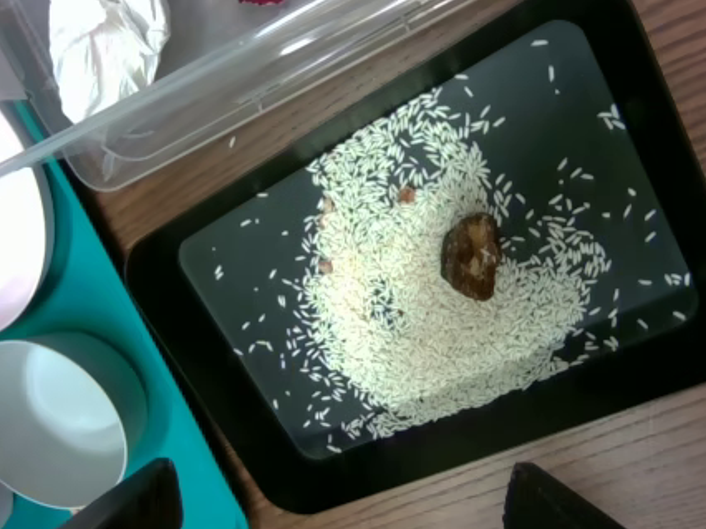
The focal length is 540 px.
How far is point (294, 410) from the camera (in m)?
0.344
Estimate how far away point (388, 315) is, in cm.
30.8
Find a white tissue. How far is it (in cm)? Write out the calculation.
Location: (110, 30)
Edge pixels: (52, 59), (158, 59)
Span in the image = 158 - 52 = 106 px
Actual span ≈ 4.8 cm
Depth = focal length × actual span / span in the image = 540 × 4.8 / 106 = 24.5 cm
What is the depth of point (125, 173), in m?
0.306
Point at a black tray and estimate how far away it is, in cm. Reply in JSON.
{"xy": [199, 305], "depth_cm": 33.2}
